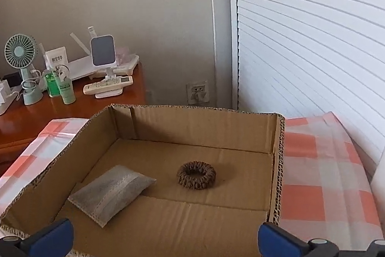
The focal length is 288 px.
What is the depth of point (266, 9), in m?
0.628
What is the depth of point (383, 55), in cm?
29.1
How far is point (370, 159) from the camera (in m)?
0.366
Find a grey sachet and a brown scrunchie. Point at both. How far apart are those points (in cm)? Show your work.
Grey sachet: at (111, 195), depth ≈ 32.3 cm
Brown scrunchie: at (197, 175), depth ≈ 35.2 cm
Gap across the image ≈ 10.2 cm
Depth gap = 35.2 − 32.3 = 2.9 cm
Straight-line distance = √(gap across the image² + depth gap²) = √(10.2² + 2.9²) = 10.6 cm
